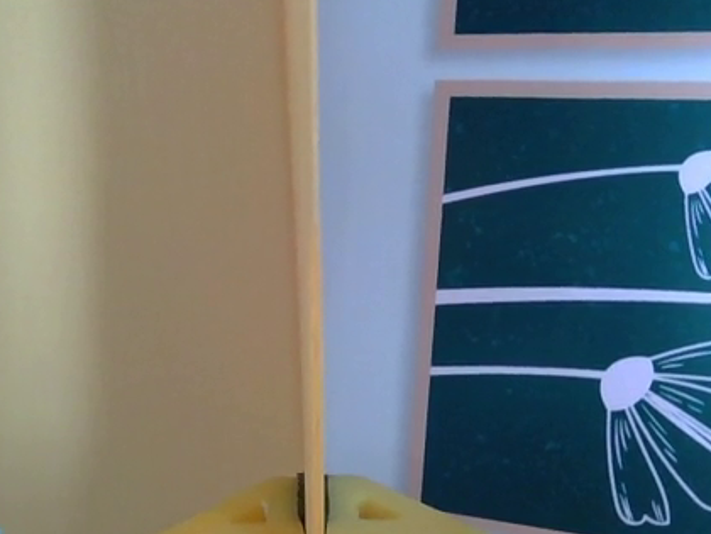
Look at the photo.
> Less than 210 millimetres from the camera: is that where the point at [676, 390] is? Write 1 for yes and 0 for no.
0
> Less than 1000 millimetres from the camera: is that where the point at [542, 387] is? Write 1 for yes and 0 for no.
1
> Less than 200 millimetres from the camera: is that where the point at [278, 156] is? Write 1 for yes and 0 for no.
1
